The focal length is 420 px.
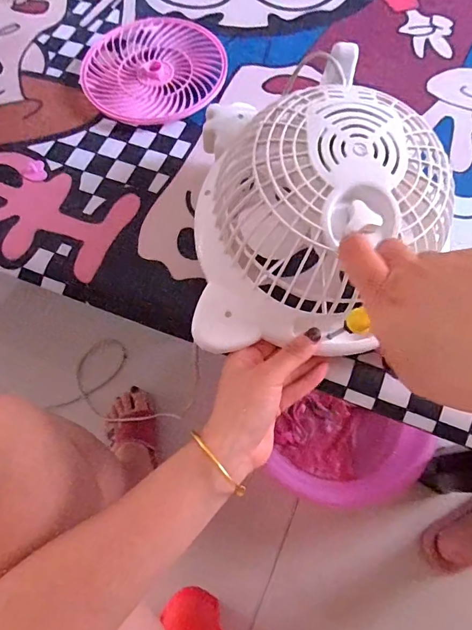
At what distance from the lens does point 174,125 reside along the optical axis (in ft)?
1.679

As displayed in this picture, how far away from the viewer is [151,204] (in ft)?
1.561

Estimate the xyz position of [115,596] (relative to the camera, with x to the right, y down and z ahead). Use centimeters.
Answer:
(-8.6, 20.0, 29.7)

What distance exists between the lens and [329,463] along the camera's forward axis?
0.762 m

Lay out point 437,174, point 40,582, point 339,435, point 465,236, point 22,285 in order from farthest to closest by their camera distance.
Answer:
point 22,285
point 339,435
point 465,236
point 437,174
point 40,582

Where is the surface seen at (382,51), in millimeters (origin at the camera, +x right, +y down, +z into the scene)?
(192, -345, 547)

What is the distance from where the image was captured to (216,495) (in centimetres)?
30.5

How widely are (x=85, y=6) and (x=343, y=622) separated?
1038 millimetres

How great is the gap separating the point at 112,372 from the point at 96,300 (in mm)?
454

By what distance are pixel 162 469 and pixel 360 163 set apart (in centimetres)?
26.6

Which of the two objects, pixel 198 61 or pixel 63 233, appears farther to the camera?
pixel 198 61

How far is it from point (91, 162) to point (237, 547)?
26.01 inches

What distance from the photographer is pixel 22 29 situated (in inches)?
23.13

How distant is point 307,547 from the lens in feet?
2.401

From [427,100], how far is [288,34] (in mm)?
212

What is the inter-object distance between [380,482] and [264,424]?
1.716 feet

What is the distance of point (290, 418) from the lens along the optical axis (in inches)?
30.81

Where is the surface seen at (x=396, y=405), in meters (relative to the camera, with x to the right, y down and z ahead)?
(0.147, 0.083, 0.381)

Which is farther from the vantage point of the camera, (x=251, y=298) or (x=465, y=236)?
(x=465, y=236)

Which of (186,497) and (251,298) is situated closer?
(186,497)

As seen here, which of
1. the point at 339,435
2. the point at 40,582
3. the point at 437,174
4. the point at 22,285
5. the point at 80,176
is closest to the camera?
the point at 40,582

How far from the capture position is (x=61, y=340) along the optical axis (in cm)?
85.3

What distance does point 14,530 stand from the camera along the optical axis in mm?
313
